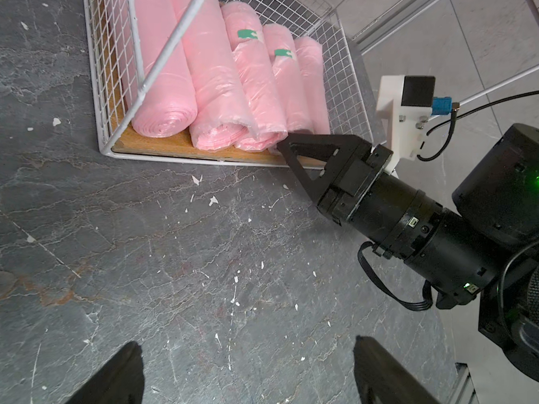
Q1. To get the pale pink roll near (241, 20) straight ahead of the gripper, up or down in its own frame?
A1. Shift up.

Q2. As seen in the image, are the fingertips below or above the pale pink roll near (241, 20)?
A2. The fingertips appear below the pale pink roll near (241, 20) in the image.

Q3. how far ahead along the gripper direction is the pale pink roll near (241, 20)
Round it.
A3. The pale pink roll near (241, 20): 10in.

